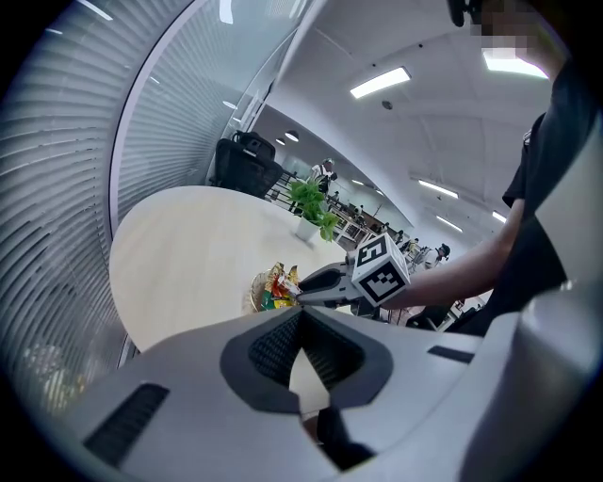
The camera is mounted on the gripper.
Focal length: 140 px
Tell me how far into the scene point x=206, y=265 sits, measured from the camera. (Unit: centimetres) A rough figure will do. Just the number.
28
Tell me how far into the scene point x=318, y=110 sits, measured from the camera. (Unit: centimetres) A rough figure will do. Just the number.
270
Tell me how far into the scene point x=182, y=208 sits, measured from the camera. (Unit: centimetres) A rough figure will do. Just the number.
39
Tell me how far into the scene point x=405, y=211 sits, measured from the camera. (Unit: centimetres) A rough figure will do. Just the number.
459
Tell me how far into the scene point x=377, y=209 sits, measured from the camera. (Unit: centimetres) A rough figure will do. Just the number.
466
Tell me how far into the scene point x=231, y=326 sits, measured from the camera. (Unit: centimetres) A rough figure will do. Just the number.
7
